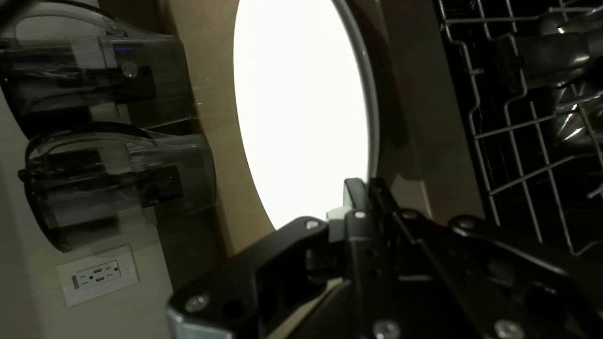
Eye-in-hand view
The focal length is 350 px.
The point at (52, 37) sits 0.520 meters from the camera.
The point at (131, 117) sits 0.610 meters from the camera.
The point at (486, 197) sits 0.334 meters from the camera.
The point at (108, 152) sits 0.525 meters from the camera.
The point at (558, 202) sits 0.384 meters from the camera.
